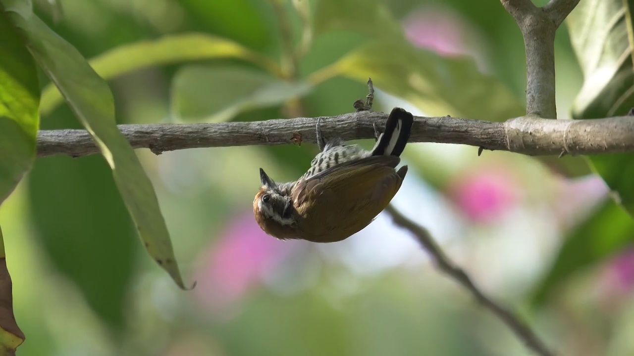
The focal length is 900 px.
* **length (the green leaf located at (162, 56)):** 125 millimetres.
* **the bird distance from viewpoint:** 449 millimetres.
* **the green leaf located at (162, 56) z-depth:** 490 millimetres.
